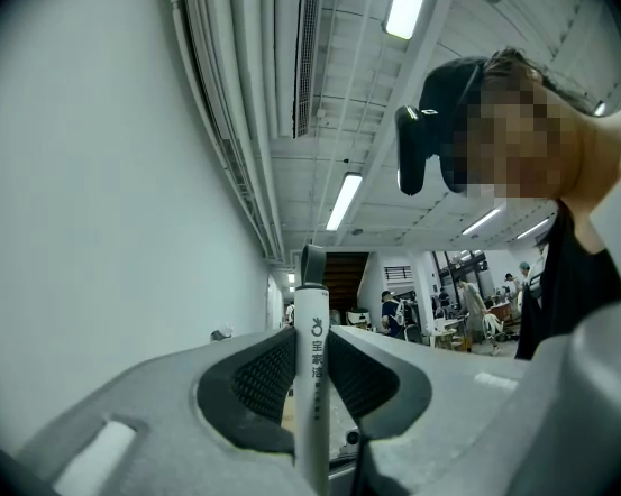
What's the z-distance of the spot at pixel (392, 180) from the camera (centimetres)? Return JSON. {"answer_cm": 220.0}
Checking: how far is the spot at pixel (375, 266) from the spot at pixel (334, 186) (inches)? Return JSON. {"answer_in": 99.8}
